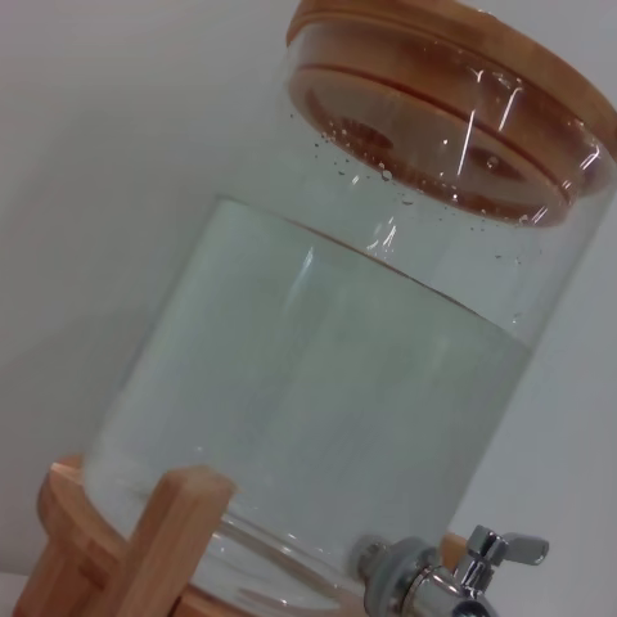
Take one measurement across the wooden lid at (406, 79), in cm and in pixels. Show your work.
Actual size ≈ 13.8 cm
Opposite edges: (292, 22), (608, 180)
Size in the image = √((608 - 292)² + (180 - 22)²) = 353 px
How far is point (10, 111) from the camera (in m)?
0.372
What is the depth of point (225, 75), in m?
0.420
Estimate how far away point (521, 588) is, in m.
0.659
